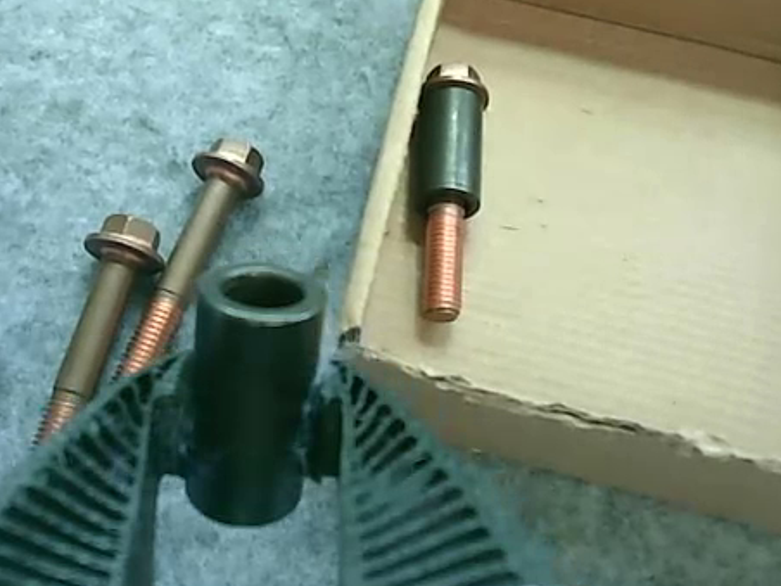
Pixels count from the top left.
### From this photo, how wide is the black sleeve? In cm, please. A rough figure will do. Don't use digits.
two centimetres

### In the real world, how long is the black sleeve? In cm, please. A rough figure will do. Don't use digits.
four centimetres

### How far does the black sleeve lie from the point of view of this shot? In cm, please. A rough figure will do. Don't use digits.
eleven centimetres

